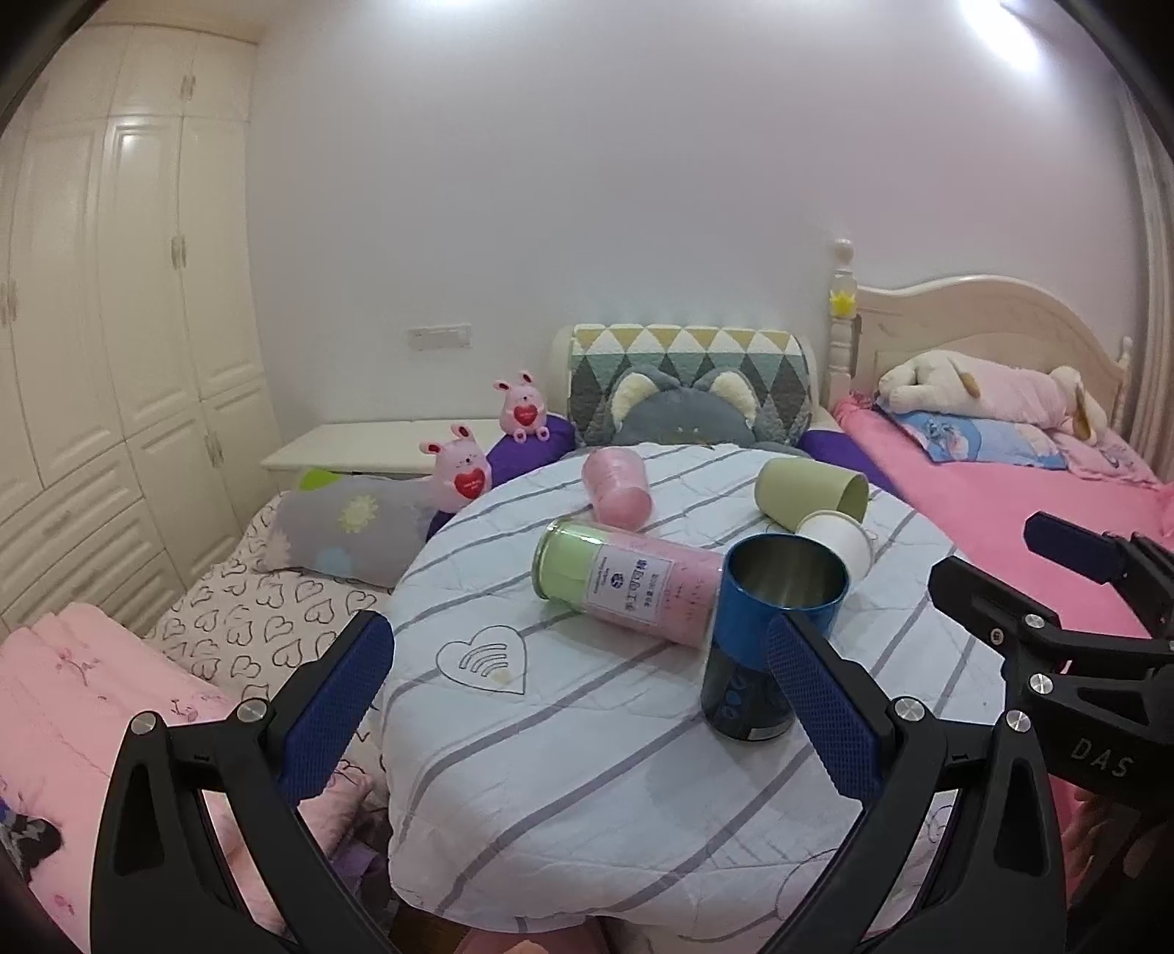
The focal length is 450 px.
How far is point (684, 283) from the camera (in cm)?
118.3
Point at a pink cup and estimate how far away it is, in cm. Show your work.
Pixel: (617, 485)
Endpoints: (588, 496), (648, 483)
Apparent size = √((648 - 588)² + (496 - 483)²) = 61 px
Actual size ≈ 5.8 cm
Depth = focal length × actual size / apparent size = 450 × 5.8 / 61 = 42.8 cm
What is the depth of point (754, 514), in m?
0.440
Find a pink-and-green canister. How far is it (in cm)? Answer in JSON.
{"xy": [624, 580], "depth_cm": 28.4}
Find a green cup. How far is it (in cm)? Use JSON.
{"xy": [811, 492], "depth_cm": 36.8}
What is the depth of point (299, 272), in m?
1.367
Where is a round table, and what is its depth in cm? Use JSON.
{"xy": [588, 771], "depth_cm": 20.8}
